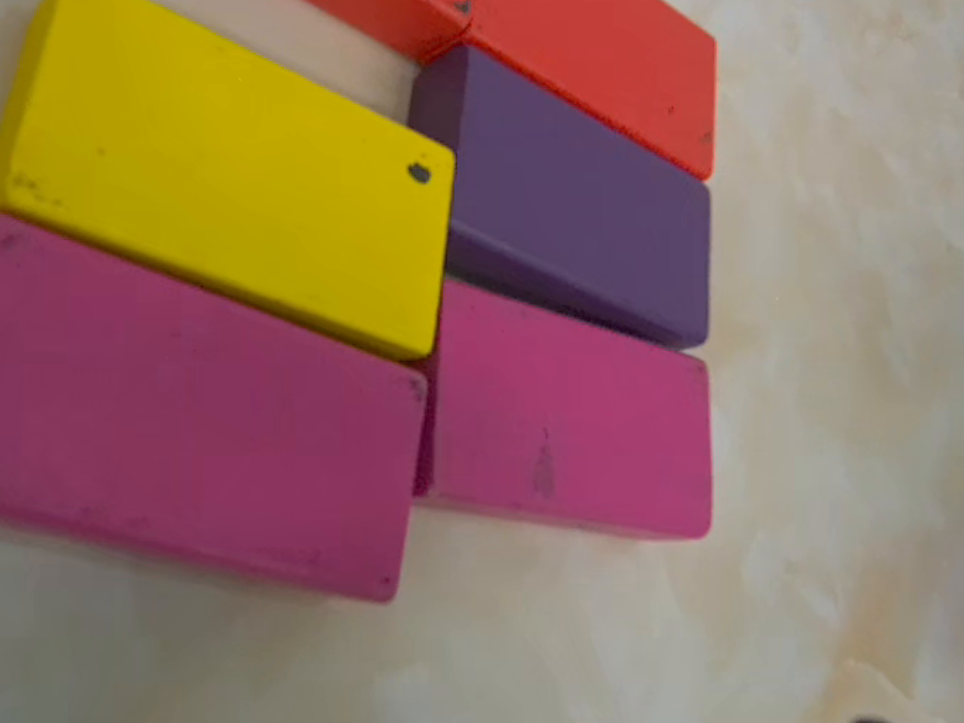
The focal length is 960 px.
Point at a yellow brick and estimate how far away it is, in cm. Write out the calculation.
Pixel: (173, 147)
Edges: (13, 86), (446, 234)
Size in the image = √((446 − 13)² + (234 − 86)²) = 458 px
Real size ≈ 5.9 cm
Depth = focal length × real size ÷ size in the image = 960 × 5.9 ÷ 458 = 12.4 cm
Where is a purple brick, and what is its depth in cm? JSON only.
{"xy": [579, 223], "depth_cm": 15.4}
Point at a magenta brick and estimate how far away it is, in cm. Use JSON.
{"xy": [125, 414], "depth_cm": 10.4}
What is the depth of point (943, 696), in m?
0.21
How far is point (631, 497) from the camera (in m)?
0.15
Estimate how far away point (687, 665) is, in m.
0.17
